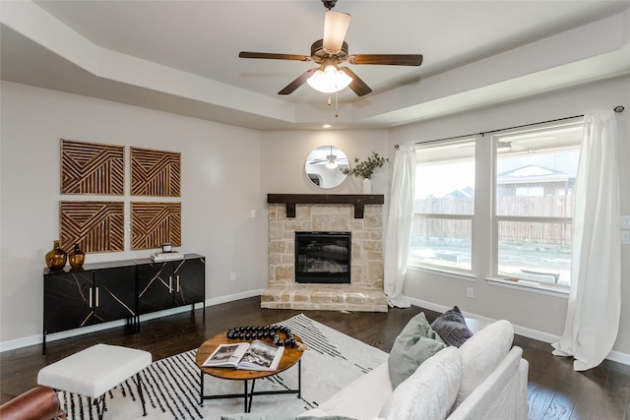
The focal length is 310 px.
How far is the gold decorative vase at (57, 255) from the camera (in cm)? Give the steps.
Edge pixels: (56, 240), (56, 270)
Real span ≈ 29.8 cm
Span in the image = 270 - 240 = 30 px
Distance from the camera = focal length × real span / span in the image = 310 × 29.8 / 30 = 307.9 cm
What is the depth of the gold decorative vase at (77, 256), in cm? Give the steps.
Edge pixels: (77, 243), (77, 270)
Real span ≈ 27.4 cm
Span in the image = 270 - 243 = 27 px
Distance from the camera = focal length × real span / span in the image = 310 × 27.4 / 27 = 314.6 cm
